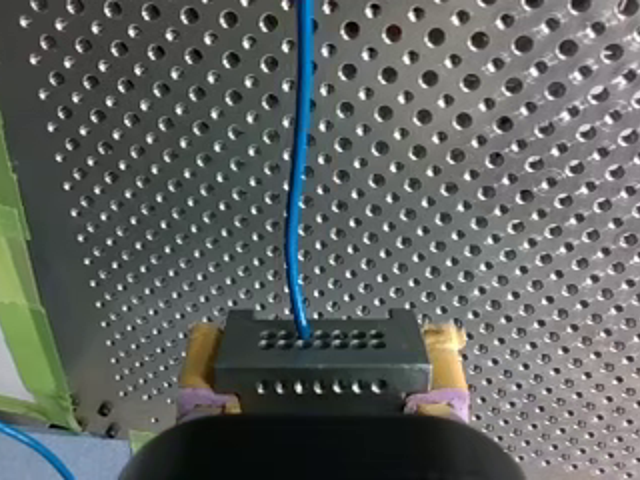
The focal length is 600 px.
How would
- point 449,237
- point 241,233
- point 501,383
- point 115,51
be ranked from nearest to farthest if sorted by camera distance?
point 115,51, point 449,237, point 241,233, point 501,383

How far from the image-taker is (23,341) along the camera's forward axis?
478 mm

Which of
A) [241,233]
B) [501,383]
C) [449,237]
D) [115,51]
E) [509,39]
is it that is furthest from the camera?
[501,383]

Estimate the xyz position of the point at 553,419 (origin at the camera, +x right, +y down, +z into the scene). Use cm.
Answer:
(16.8, 12.9, 43.4)

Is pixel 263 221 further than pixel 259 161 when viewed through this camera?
Yes

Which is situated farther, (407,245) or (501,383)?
(501,383)

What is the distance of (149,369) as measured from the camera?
0.472 meters

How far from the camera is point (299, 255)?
14.91 inches

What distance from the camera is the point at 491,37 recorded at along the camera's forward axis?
0.284 metres

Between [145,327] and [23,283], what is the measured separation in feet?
0.304

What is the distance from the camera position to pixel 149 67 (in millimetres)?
321

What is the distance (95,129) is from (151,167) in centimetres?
3.7

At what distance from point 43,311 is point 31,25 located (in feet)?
0.725

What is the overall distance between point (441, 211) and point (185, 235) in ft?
0.535

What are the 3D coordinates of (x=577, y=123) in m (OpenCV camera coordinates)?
(0.127, -0.058, 0.301)

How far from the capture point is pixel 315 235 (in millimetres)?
368

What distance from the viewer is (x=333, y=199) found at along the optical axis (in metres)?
0.350

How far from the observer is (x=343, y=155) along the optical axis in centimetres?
33.2

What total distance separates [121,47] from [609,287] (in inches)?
11.99

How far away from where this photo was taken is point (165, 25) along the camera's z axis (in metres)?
0.306

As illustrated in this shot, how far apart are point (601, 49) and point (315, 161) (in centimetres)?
14.9

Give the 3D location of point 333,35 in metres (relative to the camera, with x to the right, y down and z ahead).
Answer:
(0.006, -0.099, 0.295)
